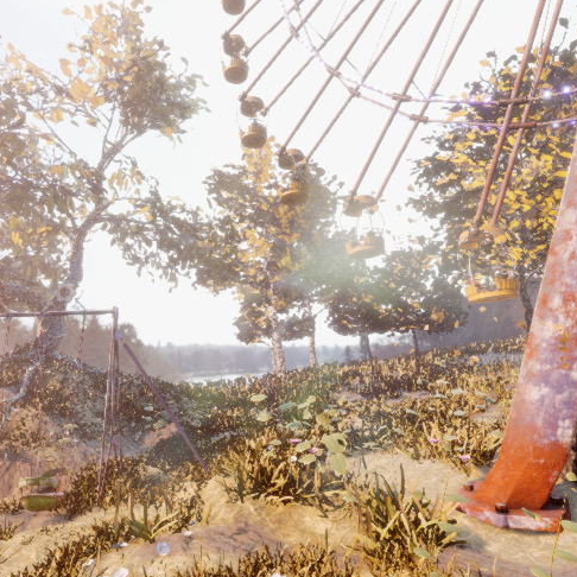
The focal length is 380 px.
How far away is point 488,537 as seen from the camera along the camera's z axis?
8555mm

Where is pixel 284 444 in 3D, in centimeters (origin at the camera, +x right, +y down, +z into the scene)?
(-20, 551, 1341)

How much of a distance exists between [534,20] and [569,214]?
8445mm

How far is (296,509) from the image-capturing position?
9.53m

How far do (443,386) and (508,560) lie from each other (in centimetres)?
2143

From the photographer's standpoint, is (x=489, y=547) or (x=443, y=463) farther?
(x=443, y=463)

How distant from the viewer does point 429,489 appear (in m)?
11.3

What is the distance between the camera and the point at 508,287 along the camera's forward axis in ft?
44.5

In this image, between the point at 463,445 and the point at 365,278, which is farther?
the point at 365,278

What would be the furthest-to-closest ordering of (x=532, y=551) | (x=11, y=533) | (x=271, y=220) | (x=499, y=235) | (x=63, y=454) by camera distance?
1. (x=271, y=220)
2. (x=63, y=454)
3. (x=499, y=235)
4. (x=11, y=533)
5. (x=532, y=551)

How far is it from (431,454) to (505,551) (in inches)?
212

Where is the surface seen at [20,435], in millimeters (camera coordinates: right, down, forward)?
(-12726, 6948, 17245)

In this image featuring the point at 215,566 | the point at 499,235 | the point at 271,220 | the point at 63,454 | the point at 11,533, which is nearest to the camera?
the point at 215,566

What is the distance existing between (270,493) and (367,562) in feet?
11.8

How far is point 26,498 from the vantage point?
1041 cm

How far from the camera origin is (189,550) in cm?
709

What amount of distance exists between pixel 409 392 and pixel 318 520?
74.1 ft

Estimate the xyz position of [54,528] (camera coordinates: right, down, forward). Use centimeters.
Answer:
(-606, 618, 941)

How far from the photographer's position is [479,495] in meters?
9.69

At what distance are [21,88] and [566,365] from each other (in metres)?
35.9

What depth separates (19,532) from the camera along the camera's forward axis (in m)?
10.2

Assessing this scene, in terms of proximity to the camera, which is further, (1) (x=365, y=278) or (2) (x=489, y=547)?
(1) (x=365, y=278)

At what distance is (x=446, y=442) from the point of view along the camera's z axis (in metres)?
13.4
